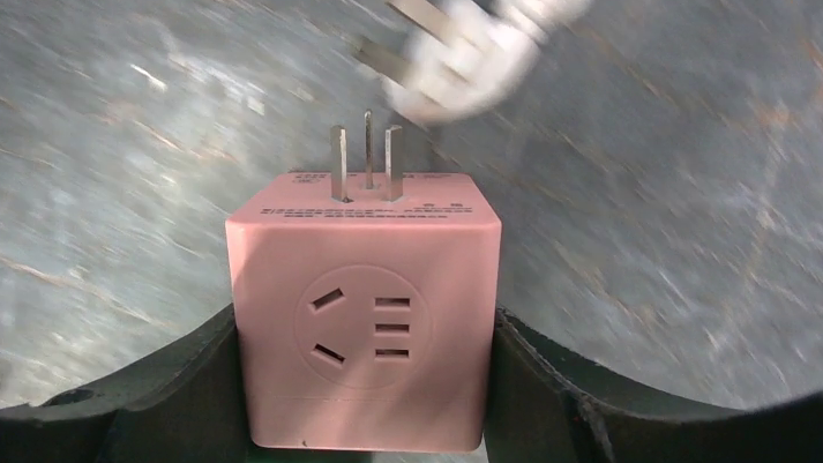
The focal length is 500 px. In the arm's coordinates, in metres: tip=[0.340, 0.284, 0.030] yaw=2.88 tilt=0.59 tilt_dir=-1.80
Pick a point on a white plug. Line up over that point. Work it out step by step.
White plug: at (465, 61)
Going straight down, the gripper lands at: (367, 303)
Gap right in the picture: about 0.024 m
Gap up in the picture: about 0.068 m
Picture right, in the arm's axes = (cos(yaw), sin(yaw)) = (cos(2.88), sin(2.88)) = (-0.966, 0.259)
Picture up, in the arm's axes = (-sin(yaw), cos(yaw)) = (-0.259, -0.966)
Move = gap right * picture right + gap up * picture up = 0.024 * (-0.966, 0.259) + 0.068 * (-0.259, -0.966) = (-0.041, -0.059) m
New position = tip + move = (0.340, 0.284) + (-0.041, -0.059) = (0.299, 0.225) m
Distance to move = sqrt((-0.041)^2 + (-0.059)^2) = 0.072 m
Lined up already (within 0.02 m)? 0.072 >= 0.02, so no
